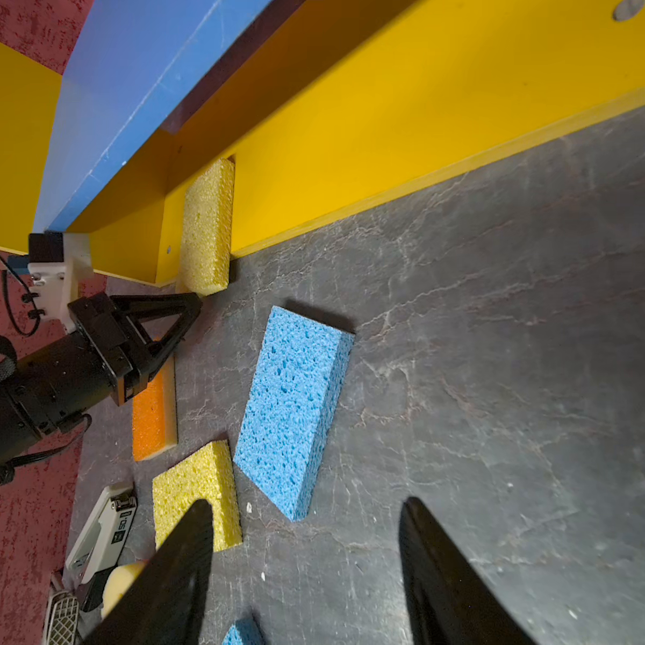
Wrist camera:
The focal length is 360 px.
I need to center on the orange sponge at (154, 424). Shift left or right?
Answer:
left
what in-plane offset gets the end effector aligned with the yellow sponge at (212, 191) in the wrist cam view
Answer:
left by 8.8 centimeters, then up by 3.1 centimeters
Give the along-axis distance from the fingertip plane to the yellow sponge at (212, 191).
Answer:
30.5 centimeters
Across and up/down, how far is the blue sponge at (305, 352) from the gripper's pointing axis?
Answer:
right by 0.2 centimeters, then down by 4.4 centimeters
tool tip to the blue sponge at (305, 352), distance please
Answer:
15.6 centimeters
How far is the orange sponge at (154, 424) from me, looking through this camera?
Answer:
38.3 centimeters
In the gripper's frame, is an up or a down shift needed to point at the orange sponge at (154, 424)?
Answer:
down
